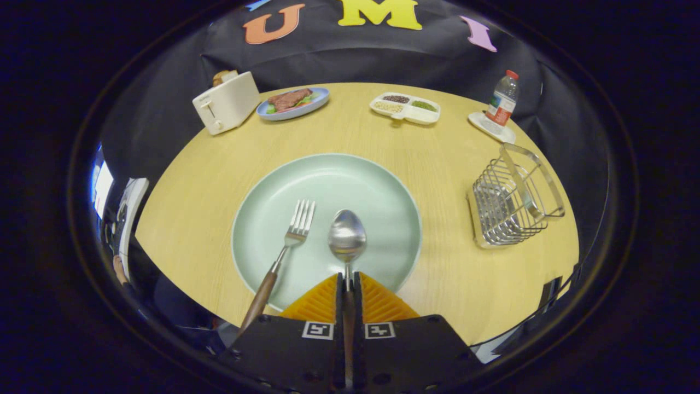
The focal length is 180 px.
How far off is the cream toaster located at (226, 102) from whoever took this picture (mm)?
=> 274 mm.
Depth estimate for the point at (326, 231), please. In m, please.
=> 0.187 m.
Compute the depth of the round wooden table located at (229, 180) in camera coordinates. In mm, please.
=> 255 mm.
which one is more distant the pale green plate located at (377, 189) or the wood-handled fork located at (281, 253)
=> The pale green plate.
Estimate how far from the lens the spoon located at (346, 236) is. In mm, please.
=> 170 mm.
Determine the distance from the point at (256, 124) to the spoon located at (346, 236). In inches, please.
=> 16.6 in.
